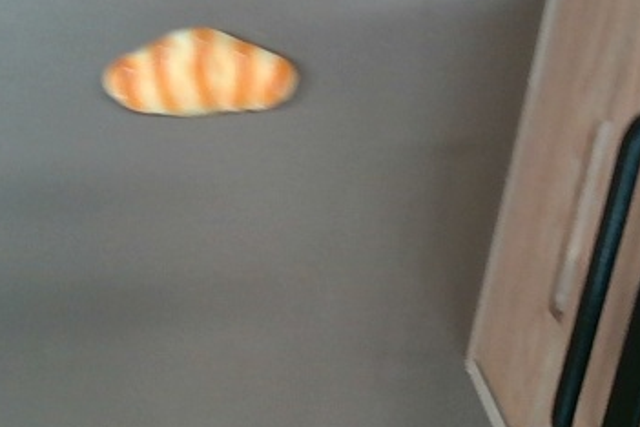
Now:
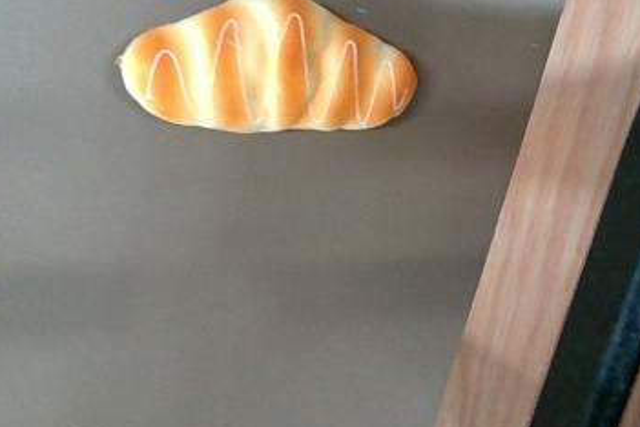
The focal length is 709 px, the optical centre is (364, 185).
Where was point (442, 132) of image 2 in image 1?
[326, 108]
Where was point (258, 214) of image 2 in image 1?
[208, 169]
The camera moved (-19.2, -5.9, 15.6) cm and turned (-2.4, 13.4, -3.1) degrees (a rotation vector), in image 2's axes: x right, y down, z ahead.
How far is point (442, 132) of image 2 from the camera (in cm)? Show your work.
Same point in image 1: (326, 108)
Lens distortion: small
Corrected for the turn = (326, 108) rotated by (2.4, -13.4, 3.1) degrees = (159, 67)
Shift in x = 159 - 442 = -283 px
Pixels from centre = 159 - 364 = -205 px
Depth = (focal length · move right - pixels from centre · move ahead) / shift = (709 · (-19.2) - (-205) · 15.6) / (-283) = (-13612.8 - (-3198)) / (-283) = -10414.8 / (-283) = 36.8 cm
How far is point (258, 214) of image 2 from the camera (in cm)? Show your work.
Same point in image 1: (208, 169)
Lens distortion: small
Corrected for the turn = (208, 169) rotated by (2.4, -13.4, 3.1) degrees = (23, 123)
Shift in x = 23 - 258 = -235 px
Pixels from centre = 23 - 364 = -341 px
Depth = (focal length · move right - pixels from centre · move ahead) / shift = (709 · (-19.2) - (-341) · 15.6) / (-235) = (-13612.8 - (-5319.6)) / (-235) = -8293.2 / (-235) = 35.3 cm
